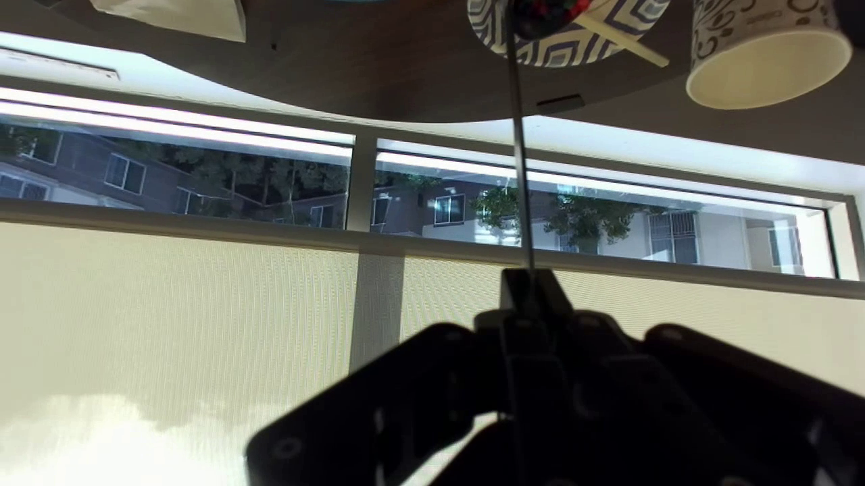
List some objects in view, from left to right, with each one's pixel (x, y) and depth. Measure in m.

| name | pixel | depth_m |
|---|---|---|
| wooden stick | [599, 28] | 0.407 |
| white paper cup | [747, 54] | 0.312 |

